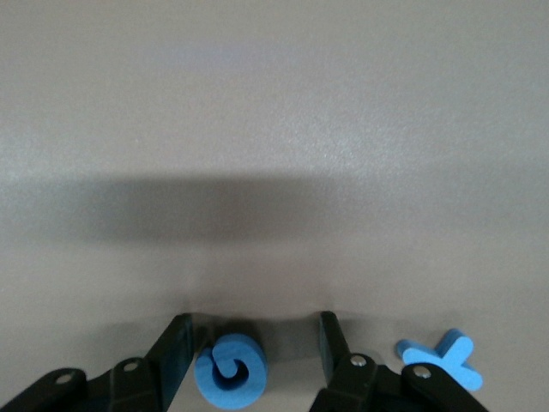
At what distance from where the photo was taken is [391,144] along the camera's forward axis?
14.3 cm

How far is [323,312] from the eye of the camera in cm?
14.9

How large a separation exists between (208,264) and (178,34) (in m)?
0.10

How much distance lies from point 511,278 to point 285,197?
4.27 inches

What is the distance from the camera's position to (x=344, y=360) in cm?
11.4

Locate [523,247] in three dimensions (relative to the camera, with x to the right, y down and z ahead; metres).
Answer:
(0.111, 0.018, 0.147)

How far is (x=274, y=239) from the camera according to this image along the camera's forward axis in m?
0.15

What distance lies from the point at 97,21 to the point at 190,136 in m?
0.06

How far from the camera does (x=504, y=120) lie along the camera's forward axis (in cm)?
14.3

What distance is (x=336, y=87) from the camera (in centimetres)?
14.1

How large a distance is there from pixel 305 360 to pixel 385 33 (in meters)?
0.15

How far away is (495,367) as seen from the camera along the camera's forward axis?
0.496 ft

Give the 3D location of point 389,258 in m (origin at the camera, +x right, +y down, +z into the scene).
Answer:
(0.050, 0.023, 0.147)

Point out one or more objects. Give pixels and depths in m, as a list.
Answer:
- curled blue letter [232,372]: 0.145 m

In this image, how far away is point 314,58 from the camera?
14.0 cm
